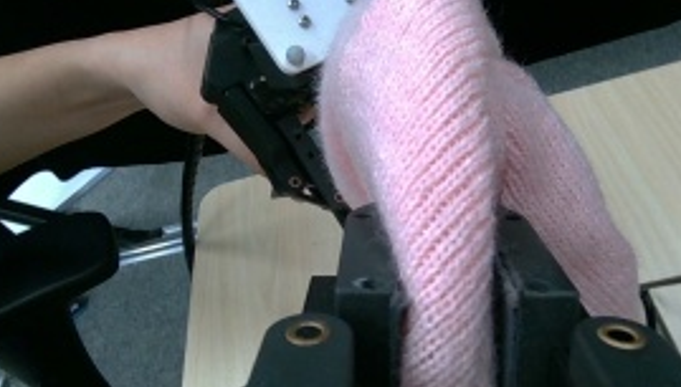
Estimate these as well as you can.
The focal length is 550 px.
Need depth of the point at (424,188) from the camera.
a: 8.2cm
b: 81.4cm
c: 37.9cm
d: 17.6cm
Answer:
a
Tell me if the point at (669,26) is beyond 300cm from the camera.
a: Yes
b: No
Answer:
b
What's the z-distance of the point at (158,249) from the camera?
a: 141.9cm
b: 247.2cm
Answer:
a
